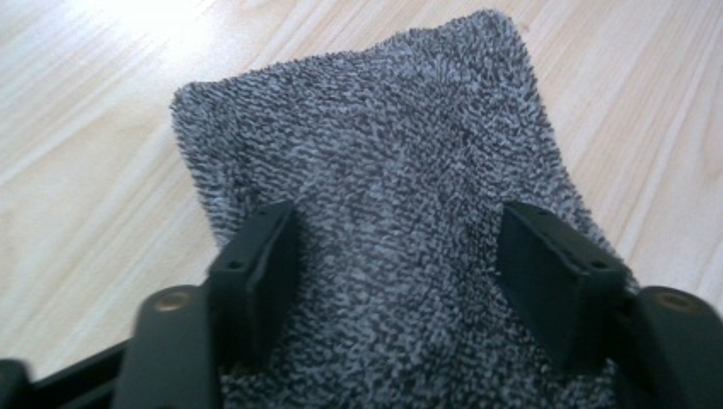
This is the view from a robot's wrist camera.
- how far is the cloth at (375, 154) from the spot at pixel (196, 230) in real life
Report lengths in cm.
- 6.6 cm.
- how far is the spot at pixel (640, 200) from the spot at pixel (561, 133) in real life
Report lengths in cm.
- 3.4 cm.
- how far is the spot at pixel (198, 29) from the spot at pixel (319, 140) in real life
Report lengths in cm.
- 9.0 cm.
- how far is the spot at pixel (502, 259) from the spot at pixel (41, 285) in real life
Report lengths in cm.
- 14.2 cm.
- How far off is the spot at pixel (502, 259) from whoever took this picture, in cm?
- 9.4 cm.
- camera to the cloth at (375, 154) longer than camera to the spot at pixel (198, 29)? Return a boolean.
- False
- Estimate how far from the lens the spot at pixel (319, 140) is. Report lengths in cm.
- 11.0 cm.
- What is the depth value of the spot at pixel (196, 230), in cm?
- 12.4 cm.
